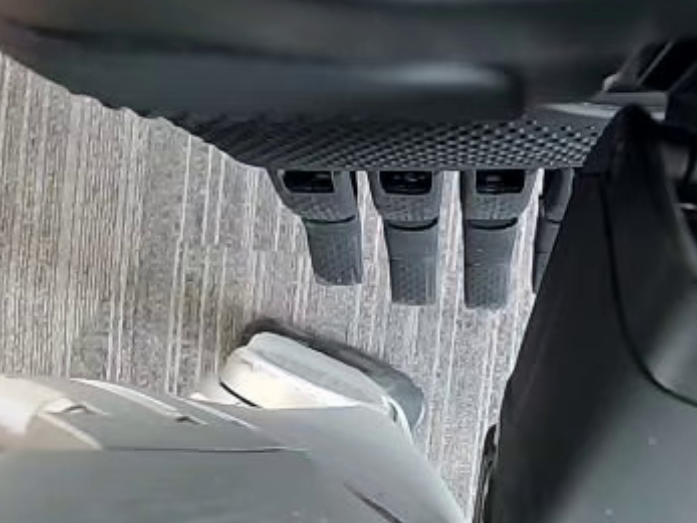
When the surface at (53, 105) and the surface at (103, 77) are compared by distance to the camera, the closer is the surface at (103, 77).
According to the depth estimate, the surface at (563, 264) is 7 cm from the camera.
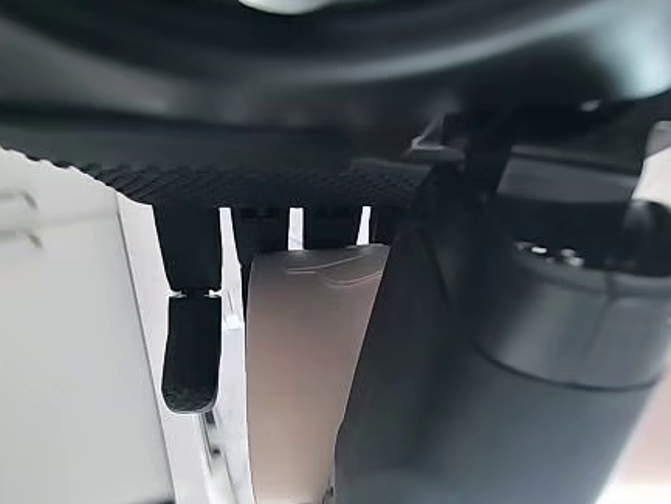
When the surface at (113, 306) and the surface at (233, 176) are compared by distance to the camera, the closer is the surface at (233, 176).
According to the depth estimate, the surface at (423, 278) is 6 cm from the camera.
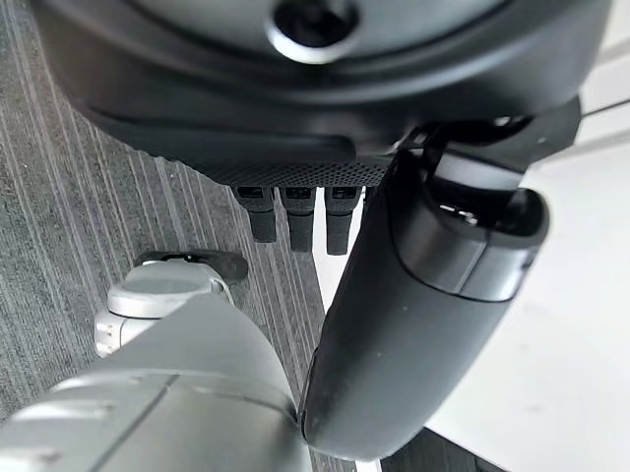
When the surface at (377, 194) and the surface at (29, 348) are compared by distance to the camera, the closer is the surface at (377, 194).
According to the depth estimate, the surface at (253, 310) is 62 cm from the camera.
